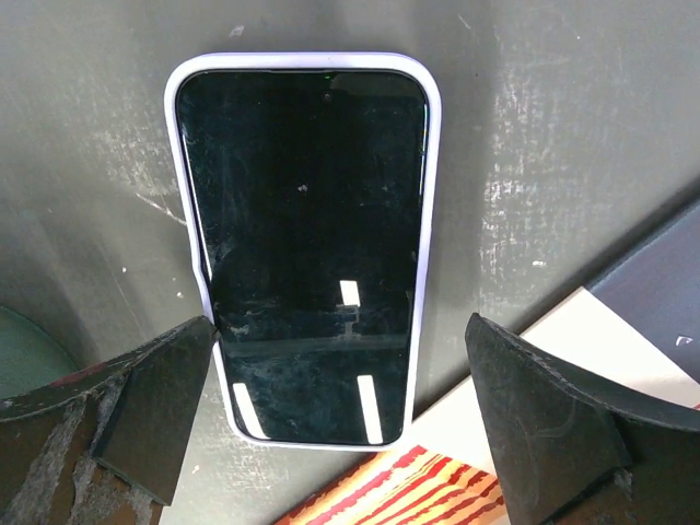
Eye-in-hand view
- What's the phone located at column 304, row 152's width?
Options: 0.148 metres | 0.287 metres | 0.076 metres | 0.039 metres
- 0.076 metres
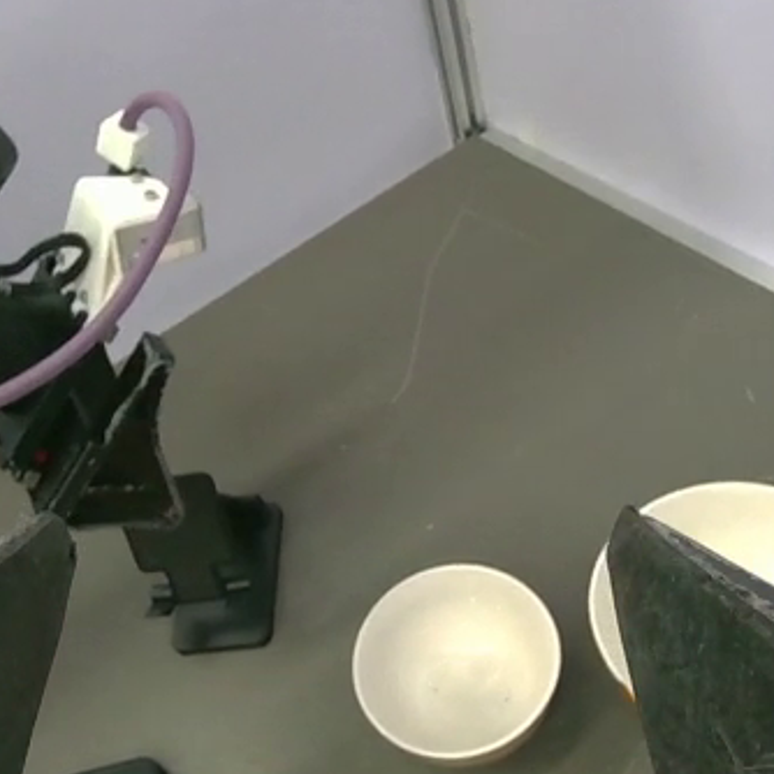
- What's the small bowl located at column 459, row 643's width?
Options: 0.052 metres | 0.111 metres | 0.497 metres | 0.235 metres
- 0.111 metres
